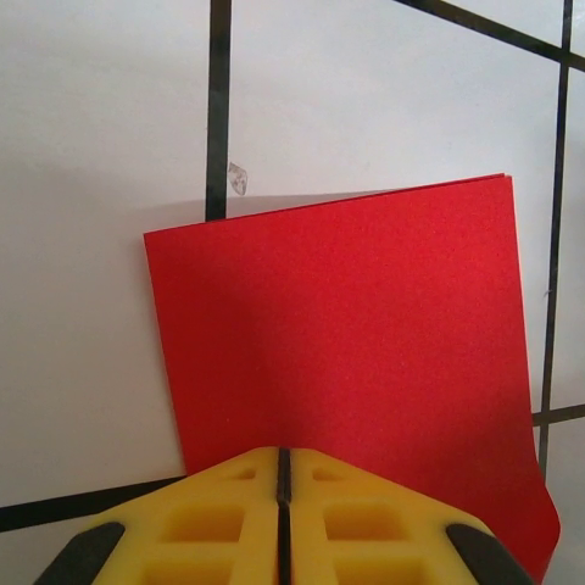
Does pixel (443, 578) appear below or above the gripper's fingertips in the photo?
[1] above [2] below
[2]
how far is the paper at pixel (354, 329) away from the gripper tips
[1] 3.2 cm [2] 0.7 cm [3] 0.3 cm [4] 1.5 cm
[1]
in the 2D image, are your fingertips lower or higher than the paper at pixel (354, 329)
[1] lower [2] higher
[1]
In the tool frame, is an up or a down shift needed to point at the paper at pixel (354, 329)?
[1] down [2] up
[2]
